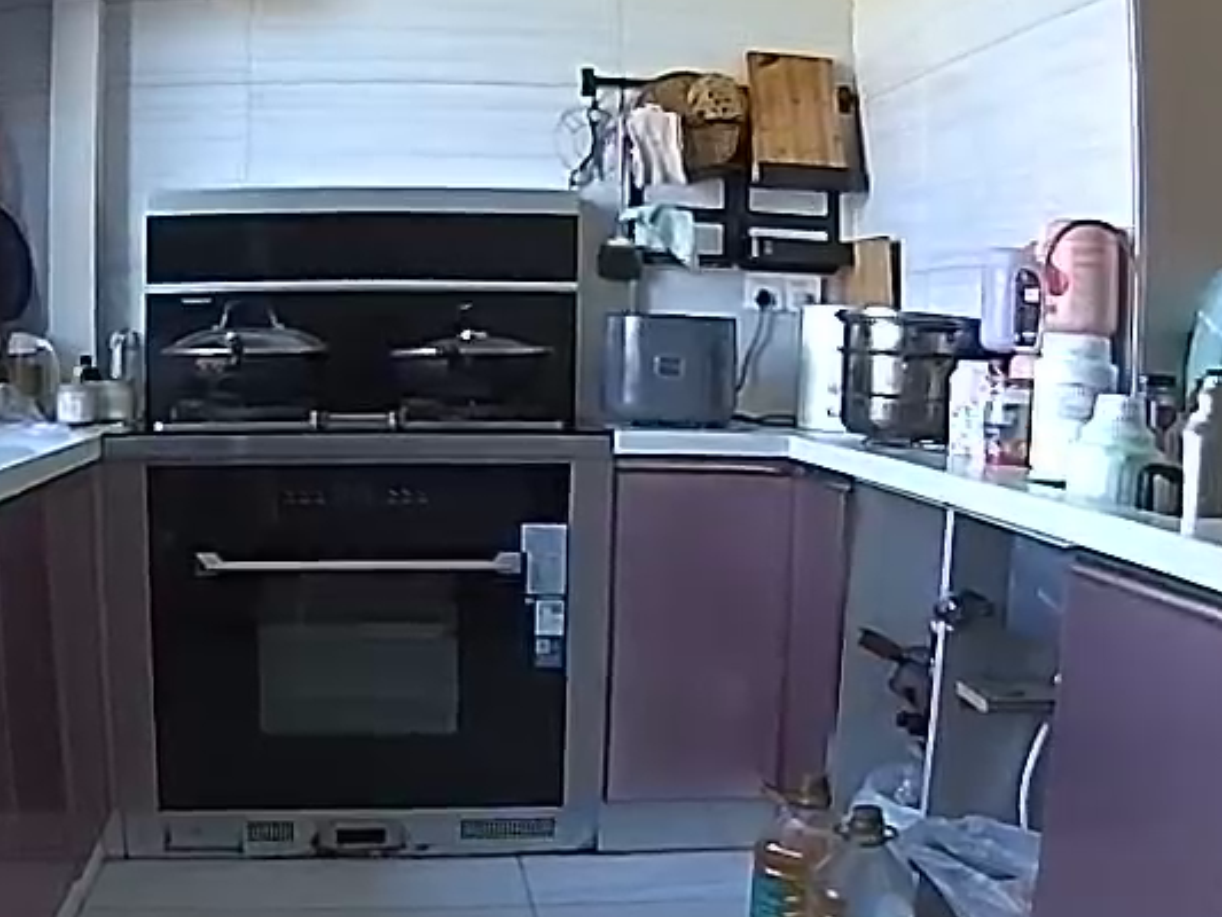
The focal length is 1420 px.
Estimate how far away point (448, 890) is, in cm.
247.5
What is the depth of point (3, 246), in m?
2.75
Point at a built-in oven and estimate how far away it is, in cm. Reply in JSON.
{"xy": [374, 647], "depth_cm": 253.9}
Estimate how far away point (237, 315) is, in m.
2.70
